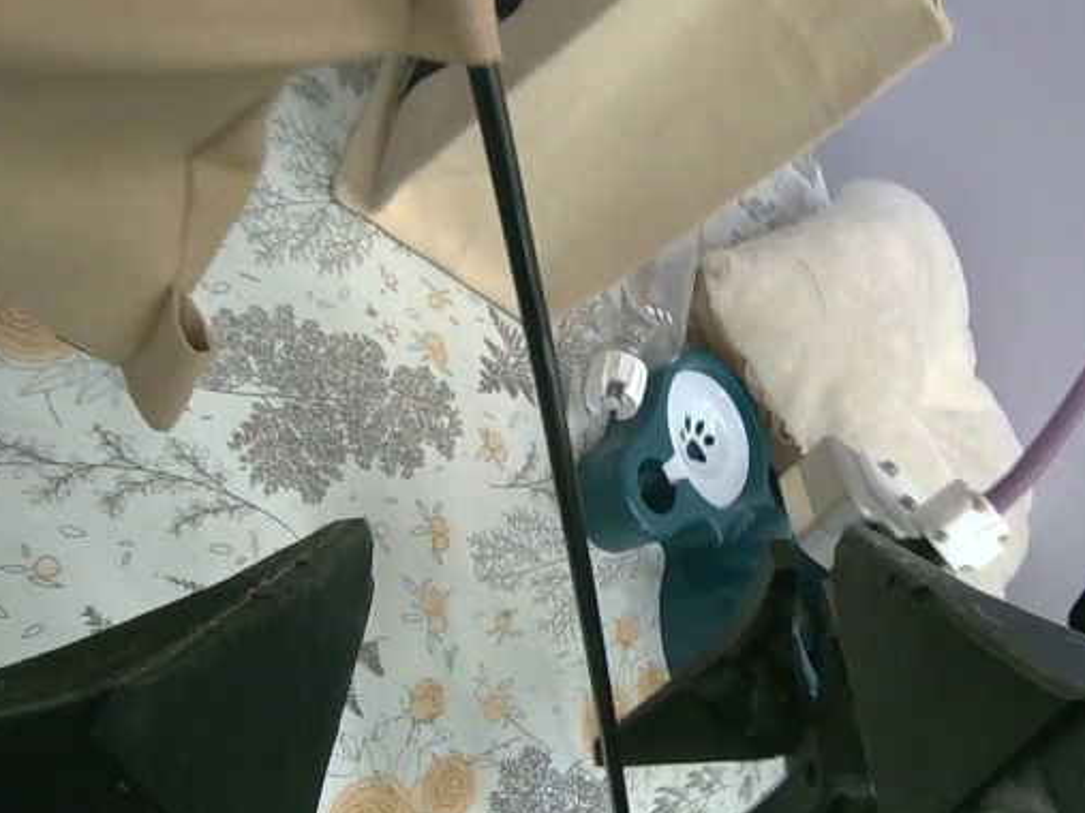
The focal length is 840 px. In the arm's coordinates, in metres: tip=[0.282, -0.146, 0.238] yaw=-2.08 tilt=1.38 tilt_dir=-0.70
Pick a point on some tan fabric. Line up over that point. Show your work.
Tan fabric: at (685, 48)
Spot straight below the gripper: (150, 675)
Gap right in the picture: about 0.099 m
Gap up in the picture: about 0.256 m
Picture right, in the arm's axes = (cos(yaw), sin(yaw)) = (cos(-2.08), sin(-2.08)) = (-0.487, -0.873)
Picture up, in the arm's axes = (-sin(yaw), cos(yaw)) = (0.873, -0.487)
Move = gap right * picture right + gap up * picture up = 0.099 * (-0.487, -0.873) + 0.256 * (0.873, -0.487) = (0.175, -0.211) m
New position = tip + move = (0.282, -0.146) + (0.175, -0.211) = (0.457, -0.357) m
Distance to move = sqrt(0.175^2 + (-0.211)^2) = 0.274 m
Lined up before the move (within 0.02 m)? 0.274 >= 0.02, so no
